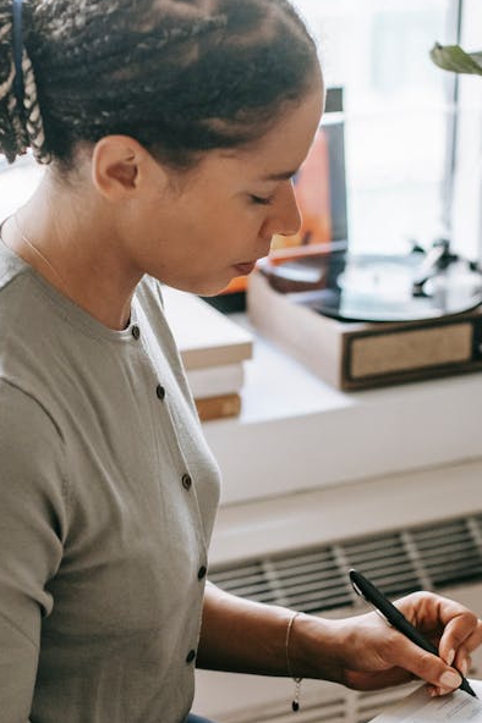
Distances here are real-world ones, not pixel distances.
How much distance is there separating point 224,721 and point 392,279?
24.0 inches

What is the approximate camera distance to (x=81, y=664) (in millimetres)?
1206

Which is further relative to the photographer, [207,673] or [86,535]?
[207,673]

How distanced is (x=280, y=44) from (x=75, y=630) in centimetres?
44

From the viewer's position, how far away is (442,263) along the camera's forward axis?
2186mm

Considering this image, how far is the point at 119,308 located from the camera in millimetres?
1252

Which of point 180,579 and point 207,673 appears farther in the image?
point 207,673

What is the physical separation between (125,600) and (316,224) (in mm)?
1101

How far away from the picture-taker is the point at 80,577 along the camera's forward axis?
1.17m

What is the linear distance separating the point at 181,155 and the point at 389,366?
972 millimetres

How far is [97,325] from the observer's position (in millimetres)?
1221

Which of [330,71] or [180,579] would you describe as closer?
[180,579]

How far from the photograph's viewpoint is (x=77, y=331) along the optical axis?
47.4 inches

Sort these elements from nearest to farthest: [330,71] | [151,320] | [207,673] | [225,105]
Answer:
[225,105]
[151,320]
[207,673]
[330,71]

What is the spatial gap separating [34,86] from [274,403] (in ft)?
3.05

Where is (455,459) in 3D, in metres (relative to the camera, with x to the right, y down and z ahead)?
(0.28, 0.13, 2.16)

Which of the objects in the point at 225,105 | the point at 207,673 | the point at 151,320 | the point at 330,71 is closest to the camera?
the point at 225,105

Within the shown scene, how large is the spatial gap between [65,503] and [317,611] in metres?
0.90

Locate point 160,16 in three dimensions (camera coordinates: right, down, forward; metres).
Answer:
(-0.05, -0.23, 1.11)

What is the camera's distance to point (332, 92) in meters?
2.08

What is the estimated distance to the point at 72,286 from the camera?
1214 mm

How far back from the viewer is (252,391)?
2.07 m

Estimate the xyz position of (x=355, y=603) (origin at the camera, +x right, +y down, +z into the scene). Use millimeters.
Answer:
(139, 295, 2006)
